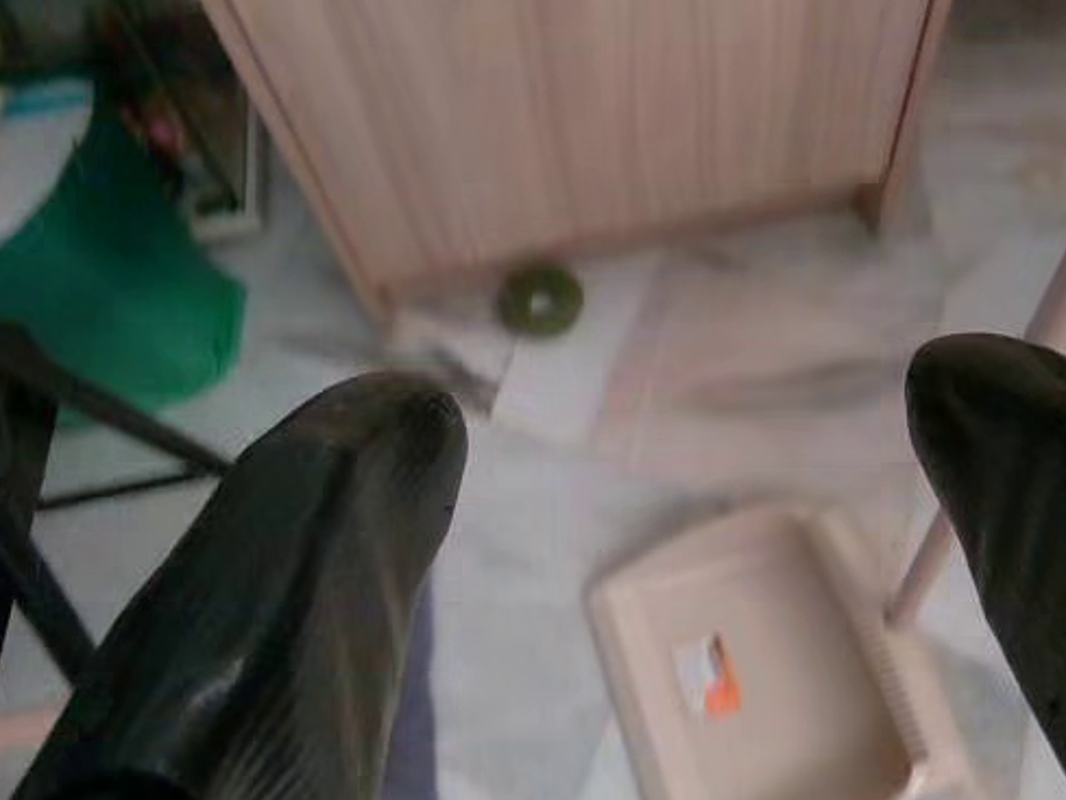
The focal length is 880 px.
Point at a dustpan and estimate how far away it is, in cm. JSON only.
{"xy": [766, 692], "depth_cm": 74.6}
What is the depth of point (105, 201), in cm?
83.7
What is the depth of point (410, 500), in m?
0.089
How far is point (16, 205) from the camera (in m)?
0.806
